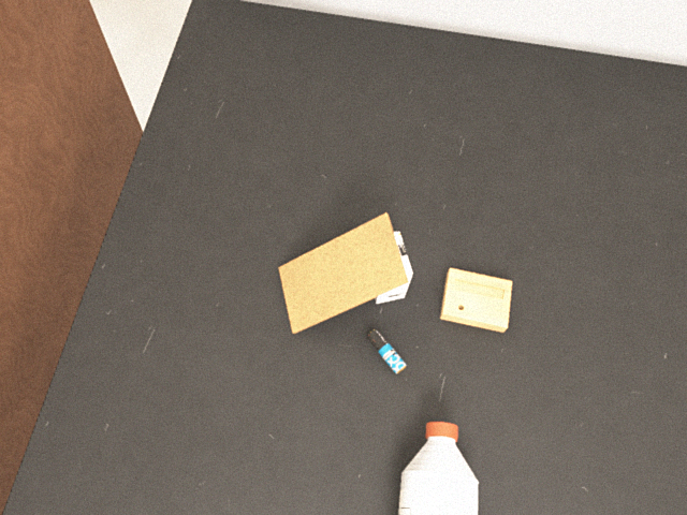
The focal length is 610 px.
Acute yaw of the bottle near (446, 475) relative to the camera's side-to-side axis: 83 deg
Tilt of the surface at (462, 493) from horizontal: 26 deg
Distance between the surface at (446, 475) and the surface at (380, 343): 0.16m
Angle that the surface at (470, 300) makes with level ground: 0 deg
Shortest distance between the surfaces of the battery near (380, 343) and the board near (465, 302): 0.07m
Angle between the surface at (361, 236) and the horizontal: 35 deg
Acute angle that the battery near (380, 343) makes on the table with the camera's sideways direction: 52 deg
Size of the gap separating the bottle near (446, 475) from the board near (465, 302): 0.12m
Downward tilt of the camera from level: 64 deg
